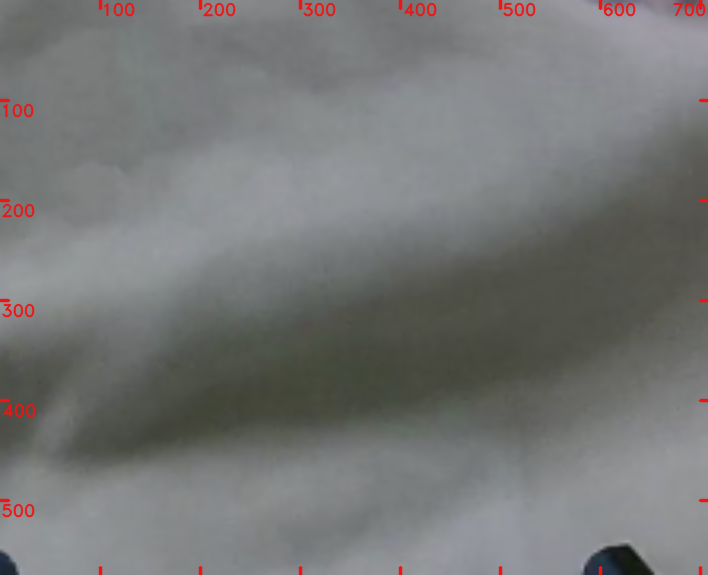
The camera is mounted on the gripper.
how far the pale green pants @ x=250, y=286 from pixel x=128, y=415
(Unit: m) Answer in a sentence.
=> The distance is about 0.031 m.
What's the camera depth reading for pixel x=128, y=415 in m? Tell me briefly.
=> Close to 0.112 m.
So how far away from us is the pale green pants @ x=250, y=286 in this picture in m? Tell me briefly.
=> Approximately 0.115 m.
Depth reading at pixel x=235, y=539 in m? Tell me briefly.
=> About 0.109 m.
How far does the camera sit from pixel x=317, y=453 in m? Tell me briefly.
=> Looks like 0.114 m.
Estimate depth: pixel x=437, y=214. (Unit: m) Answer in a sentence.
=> It's roughly 0.120 m from the lens.
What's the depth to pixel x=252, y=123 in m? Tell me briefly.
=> About 0.123 m from the camera.
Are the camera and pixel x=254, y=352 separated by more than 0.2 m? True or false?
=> false
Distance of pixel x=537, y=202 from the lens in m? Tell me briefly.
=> About 0.124 m from the camera.
